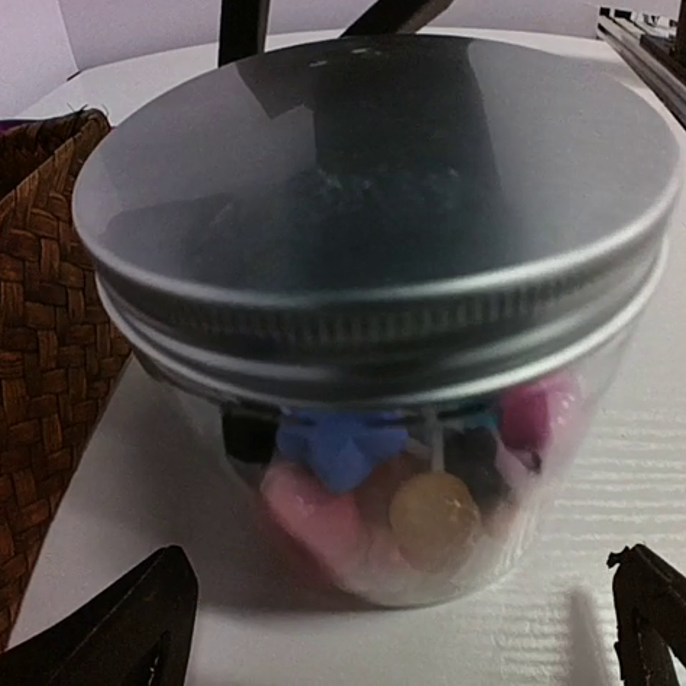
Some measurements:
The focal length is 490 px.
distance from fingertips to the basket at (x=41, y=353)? about 115 mm
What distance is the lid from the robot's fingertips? about 80 mm
